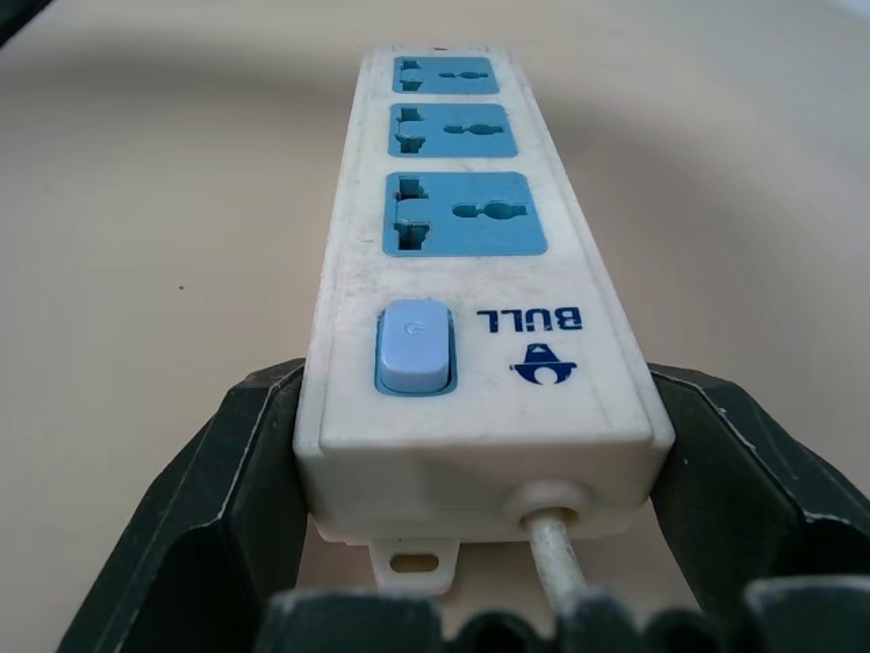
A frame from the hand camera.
breadth of the blue switch: 1.1 centimetres.
distance from camera to the blue switch: 7.8 centimetres.
